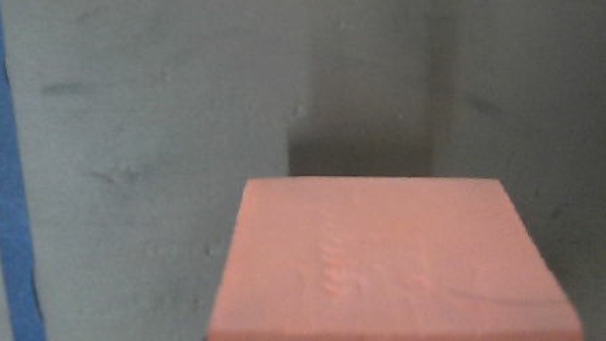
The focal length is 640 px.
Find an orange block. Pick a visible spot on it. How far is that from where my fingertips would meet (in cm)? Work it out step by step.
Where the fingertips would meet: pixel (373, 317), depth ≈ 16.0 cm
Orange block: pixel (375, 297), depth ≈ 11.0 cm
Forward = object depth - fingertip depth = 11.0 - 16.0 = -5.0 cm
Right of the fingertips ≈ -0.3 cm
Down from the fingertips ≈ -2.2 cm
Total distance = √(forward² + right² + down²) = √((-5.0)² + (-0.3)² + (-2.2)²) = 5.5 cm
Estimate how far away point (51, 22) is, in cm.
16.5
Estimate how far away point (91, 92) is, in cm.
16.9
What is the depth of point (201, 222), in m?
0.18
